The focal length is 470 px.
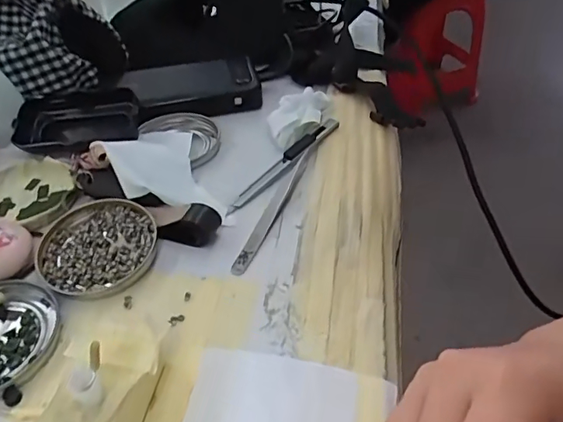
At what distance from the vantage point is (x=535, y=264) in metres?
2.007

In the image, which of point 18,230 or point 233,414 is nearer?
point 233,414

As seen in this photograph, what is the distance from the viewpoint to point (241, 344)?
0.272 meters

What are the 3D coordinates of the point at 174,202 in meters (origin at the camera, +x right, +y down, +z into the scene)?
(-0.078, -0.006, 0.341)

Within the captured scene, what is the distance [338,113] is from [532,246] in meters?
1.893

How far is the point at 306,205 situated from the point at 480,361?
0.193 metres

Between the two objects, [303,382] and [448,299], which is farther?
[448,299]

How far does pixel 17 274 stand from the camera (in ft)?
1.004

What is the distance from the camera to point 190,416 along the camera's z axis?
241 mm

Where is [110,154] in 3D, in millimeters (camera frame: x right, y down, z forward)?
(-132, -44, 364)

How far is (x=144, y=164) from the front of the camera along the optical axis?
0.365 m

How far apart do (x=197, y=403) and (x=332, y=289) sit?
106 mm

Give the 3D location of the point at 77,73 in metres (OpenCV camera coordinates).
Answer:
(-0.195, -0.132, 0.448)

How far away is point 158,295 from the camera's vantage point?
0.299 metres

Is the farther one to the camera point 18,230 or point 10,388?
point 18,230

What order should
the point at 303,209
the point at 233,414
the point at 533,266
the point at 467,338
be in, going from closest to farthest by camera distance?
1. the point at 233,414
2. the point at 303,209
3. the point at 467,338
4. the point at 533,266

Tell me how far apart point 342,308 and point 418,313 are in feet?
2.986

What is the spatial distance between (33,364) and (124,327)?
0.066m

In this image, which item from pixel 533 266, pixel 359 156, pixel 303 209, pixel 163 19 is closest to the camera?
pixel 303 209

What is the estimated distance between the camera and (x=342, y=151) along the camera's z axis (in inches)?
15.46

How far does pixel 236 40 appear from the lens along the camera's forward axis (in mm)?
592

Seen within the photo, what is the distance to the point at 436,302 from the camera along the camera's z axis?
1.136m

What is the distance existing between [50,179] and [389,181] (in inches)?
10.96
